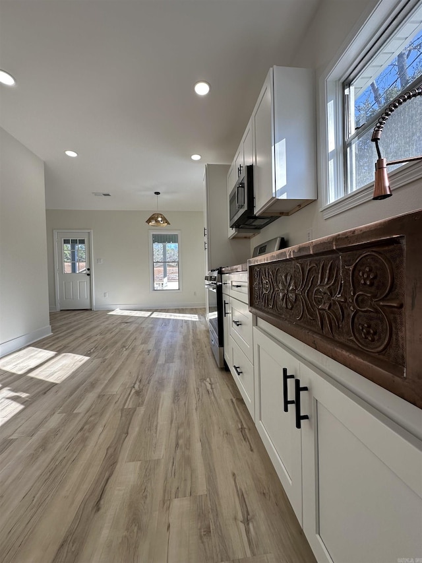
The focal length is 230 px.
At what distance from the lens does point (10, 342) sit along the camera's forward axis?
282cm

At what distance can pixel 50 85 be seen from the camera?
2.24 metres

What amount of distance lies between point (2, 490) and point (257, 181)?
2210 mm

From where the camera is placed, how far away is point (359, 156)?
131 centimetres

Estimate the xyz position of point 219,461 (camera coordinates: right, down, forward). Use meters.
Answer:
(0.04, 0.84, 1.09)

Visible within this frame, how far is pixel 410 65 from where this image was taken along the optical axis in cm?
100

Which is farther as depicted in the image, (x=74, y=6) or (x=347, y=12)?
(x=74, y=6)

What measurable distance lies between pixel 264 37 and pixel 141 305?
564 centimetres

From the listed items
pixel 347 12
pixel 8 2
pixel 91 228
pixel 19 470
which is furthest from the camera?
pixel 91 228

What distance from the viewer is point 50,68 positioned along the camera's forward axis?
2.04 meters

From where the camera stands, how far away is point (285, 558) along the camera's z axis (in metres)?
0.72

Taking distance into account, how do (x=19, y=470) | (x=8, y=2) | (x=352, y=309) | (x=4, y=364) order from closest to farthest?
1. (x=352, y=309)
2. (x=19, y=470)
3. (x=8, y=2)
4. (x=4, y=364)

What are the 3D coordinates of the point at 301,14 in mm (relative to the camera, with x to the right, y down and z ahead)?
(607, -1800, 1580)

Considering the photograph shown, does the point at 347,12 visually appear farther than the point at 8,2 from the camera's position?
No

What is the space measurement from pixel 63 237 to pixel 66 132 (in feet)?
12.3

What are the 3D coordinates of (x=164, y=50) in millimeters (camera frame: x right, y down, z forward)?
(-371, -1841, 1870)

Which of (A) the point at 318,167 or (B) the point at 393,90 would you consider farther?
(A) the point at 318,167

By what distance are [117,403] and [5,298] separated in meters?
2.25

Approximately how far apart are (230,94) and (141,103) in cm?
94

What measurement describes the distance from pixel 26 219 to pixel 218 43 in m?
3.08

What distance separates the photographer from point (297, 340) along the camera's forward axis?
0.69 metres

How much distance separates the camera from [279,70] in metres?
1.46

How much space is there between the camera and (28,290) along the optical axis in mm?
3213
